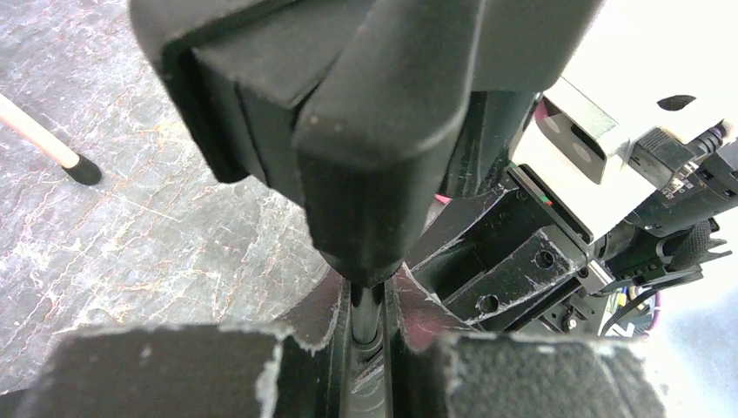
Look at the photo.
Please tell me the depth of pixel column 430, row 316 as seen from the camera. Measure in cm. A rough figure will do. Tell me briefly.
The range from the camera to pixel column 430, row 316 is 8 centimeters.
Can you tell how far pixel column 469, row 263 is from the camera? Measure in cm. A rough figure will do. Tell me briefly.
Measured from the camera, pixel column 469, row 263 is 20 centimeters away.
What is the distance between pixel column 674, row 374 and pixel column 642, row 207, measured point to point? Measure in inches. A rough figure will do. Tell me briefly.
distance from pixel column 674, row 374 to pixel column 642, row 207 is roughly 14 inches
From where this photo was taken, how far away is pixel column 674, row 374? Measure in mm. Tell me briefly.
In this image, the depth of pixel column 674, row 374 is roughly 427 millimeters.
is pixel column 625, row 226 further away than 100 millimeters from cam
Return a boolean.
true
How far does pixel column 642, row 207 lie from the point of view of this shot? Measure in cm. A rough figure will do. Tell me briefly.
From the lens, pixel column 642, row 207 is about 20 centimeters away.
